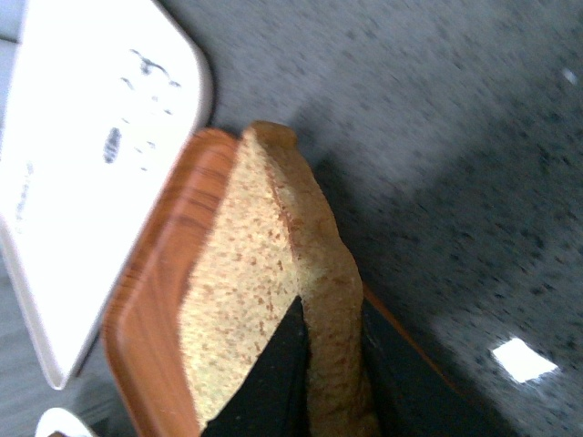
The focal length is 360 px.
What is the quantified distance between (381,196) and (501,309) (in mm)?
57

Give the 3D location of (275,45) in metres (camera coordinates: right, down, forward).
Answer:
(-0.008, -0.083, 0.169)

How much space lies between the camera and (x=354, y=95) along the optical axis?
0.480 ft

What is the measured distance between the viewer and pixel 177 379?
0.786ft

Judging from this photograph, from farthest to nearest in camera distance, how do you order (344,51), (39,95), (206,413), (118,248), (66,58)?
(39,95) → (66,58) → (118,248) → (206,413) → (344,51)

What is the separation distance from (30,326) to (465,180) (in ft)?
1.485

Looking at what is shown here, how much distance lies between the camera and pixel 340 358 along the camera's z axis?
0.257 feet

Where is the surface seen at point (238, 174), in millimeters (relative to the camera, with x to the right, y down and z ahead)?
(-22, -20, 149)

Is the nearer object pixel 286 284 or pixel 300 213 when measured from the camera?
pixel 300 213

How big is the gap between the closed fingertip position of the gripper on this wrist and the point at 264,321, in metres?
0.046

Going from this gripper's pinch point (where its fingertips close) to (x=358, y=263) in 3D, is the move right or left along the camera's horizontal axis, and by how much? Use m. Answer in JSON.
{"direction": "right", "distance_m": 0.020}

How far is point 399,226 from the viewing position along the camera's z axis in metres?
0.139

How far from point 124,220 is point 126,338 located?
9.1cm

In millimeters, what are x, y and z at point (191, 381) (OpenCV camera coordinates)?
(-50, 80, 181)

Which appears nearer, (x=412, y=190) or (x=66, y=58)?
(x=412, y=190)

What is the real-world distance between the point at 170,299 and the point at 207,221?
0.067 m

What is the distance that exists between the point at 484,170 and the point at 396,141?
33 mm

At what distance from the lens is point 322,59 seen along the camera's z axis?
154 millimetres

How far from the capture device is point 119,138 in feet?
0.857

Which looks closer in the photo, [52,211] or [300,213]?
[300,213]

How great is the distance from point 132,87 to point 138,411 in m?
0.230

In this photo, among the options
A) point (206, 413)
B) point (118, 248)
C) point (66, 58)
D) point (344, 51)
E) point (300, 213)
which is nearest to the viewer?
point (300, 213)

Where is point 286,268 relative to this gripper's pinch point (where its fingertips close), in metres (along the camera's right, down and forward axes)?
(-0.010, -0.006, 0.031)

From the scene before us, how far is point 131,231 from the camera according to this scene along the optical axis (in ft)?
0.864

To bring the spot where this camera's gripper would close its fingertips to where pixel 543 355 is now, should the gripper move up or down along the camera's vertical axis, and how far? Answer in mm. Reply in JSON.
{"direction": "down", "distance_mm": 19}

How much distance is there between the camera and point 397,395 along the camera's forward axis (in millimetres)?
66

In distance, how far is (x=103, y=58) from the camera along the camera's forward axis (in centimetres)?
26.7
